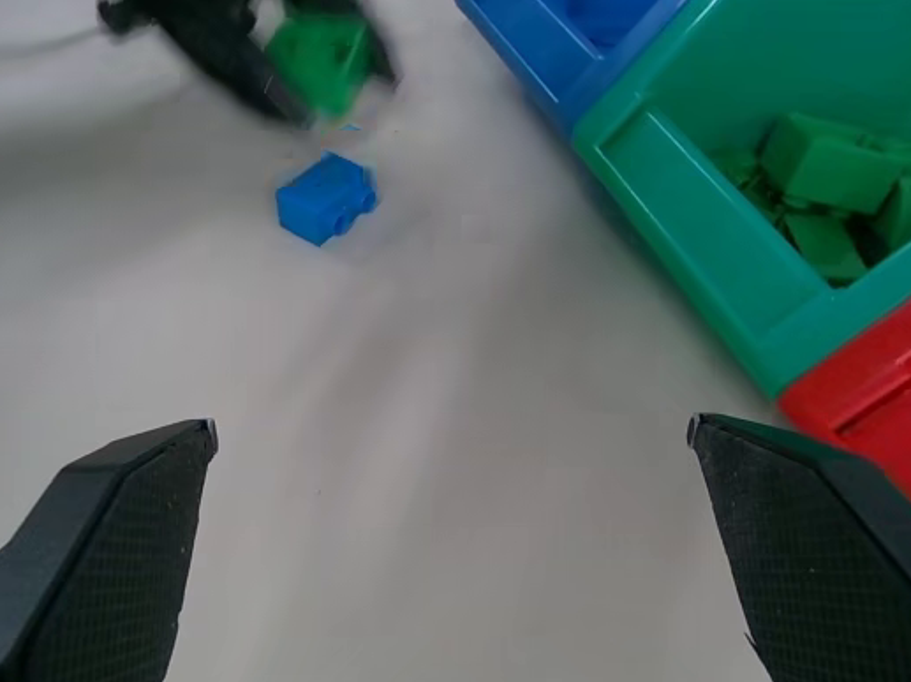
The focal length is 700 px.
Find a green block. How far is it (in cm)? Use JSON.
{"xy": [823, 163], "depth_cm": 24.1}
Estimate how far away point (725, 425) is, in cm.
9.6
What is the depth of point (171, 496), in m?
0.09
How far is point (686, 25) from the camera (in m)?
0.22
